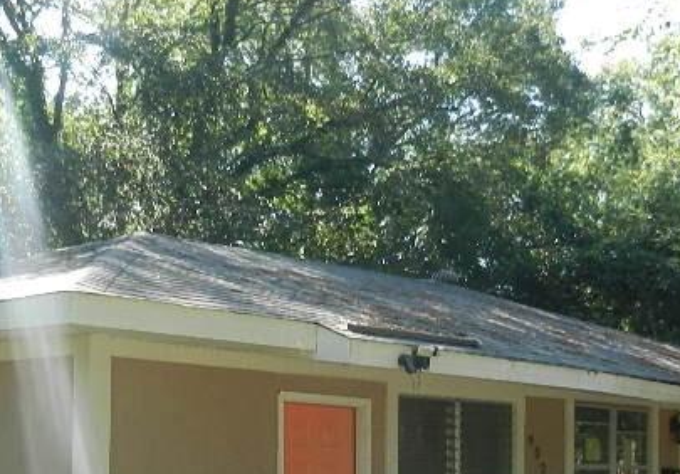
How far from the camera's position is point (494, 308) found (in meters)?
13.9

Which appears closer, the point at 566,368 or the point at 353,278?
the point at 566,368

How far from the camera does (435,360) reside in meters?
8.23

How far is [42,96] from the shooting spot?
23364 millimetres

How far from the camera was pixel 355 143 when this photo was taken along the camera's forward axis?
24.0 m

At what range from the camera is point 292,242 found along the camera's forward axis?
74.2 feet

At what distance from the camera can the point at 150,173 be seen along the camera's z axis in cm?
2112

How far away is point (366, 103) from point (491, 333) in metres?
13.6

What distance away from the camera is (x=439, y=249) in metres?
23.1

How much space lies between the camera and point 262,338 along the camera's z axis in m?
7.41

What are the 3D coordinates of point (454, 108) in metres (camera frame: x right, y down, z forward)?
(2.06, -2.30, 23.99)

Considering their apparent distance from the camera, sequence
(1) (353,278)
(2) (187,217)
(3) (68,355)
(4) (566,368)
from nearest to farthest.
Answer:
1. (3) (68,355)
2. (4) (566,368)
3. (1) (353,278)
4. (2) (187,217)

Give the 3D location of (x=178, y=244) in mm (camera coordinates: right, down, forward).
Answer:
(-1327, 64, 10712)

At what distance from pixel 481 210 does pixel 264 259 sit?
37.1 ft

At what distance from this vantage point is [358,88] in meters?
24.0

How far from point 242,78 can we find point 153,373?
1457 centimetres

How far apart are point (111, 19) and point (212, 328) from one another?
58.5ft

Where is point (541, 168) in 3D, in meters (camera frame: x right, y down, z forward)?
(3.75, -1.25, 24.64)

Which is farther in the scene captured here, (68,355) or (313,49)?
(313,49)

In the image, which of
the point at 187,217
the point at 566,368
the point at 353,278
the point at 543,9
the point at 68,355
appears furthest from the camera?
the point at 543,9

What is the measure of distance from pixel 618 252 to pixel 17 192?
32.6 feet

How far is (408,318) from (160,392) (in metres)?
2.67

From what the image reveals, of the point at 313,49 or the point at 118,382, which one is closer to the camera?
the point at 118,382
